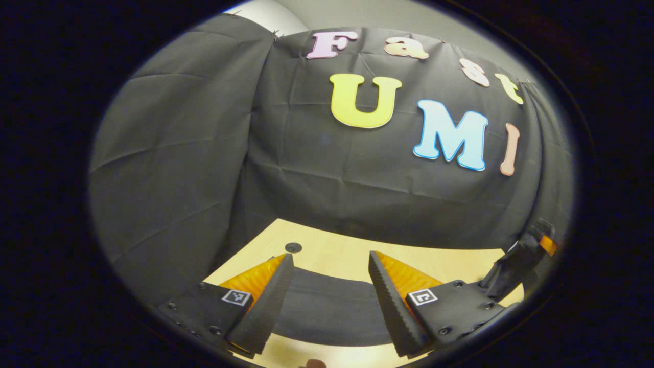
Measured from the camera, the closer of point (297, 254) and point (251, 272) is point (251, 272).
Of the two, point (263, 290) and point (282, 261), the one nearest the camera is point (263, 290).
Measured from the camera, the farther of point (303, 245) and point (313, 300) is point (303, 245).
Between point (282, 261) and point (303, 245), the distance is 41.5 cm.
